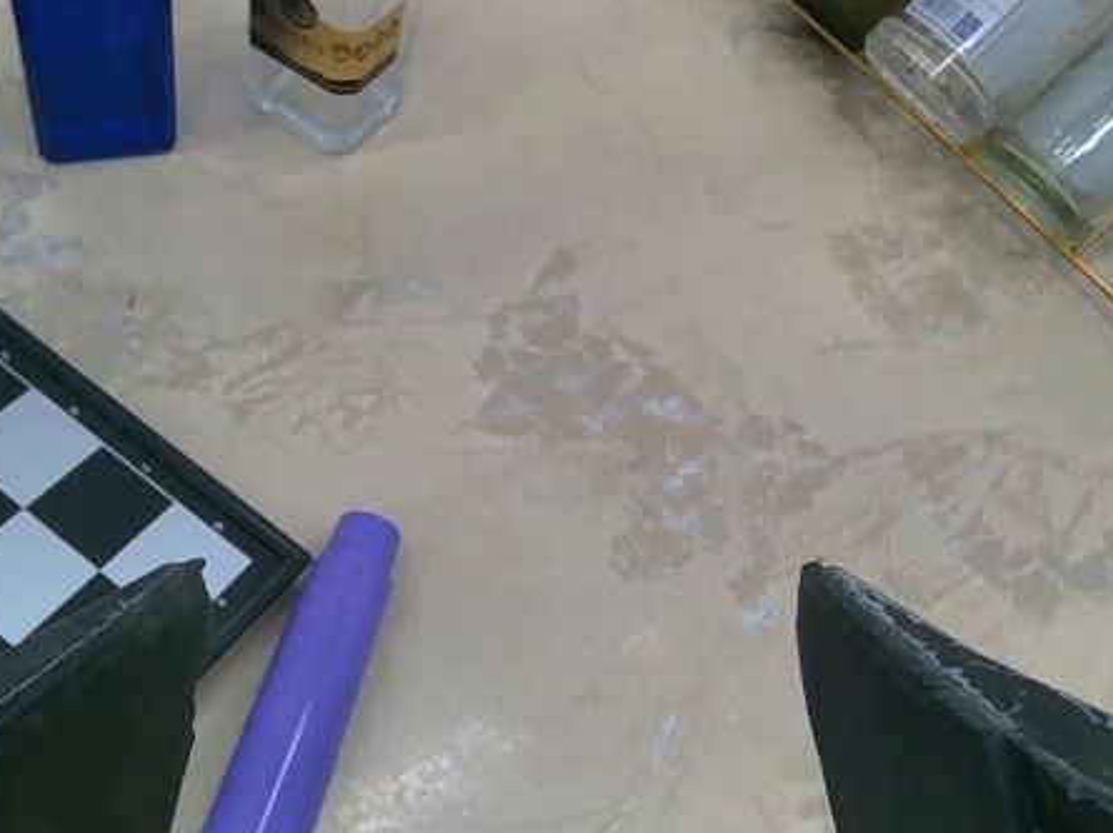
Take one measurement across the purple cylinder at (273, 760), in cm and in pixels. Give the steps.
True size ≈ 3.1 cm
Edge pixels: (236, 746), (329, 783)
Size in the image = √((329 − 236)² + (783 − 746)²) = 100 px
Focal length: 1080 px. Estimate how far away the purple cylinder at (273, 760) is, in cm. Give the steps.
Distance = focal length × true size / size in the image = 1080 × 3.1 / 100 = 33.5 cm
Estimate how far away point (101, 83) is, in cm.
44.9
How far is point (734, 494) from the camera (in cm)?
47.4
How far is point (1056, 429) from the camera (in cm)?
54.5
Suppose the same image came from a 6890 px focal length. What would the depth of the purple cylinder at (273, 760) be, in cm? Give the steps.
Distance = focal length × true size / size in the image = 6890 × 3.1 / 100 = 213.6 cm
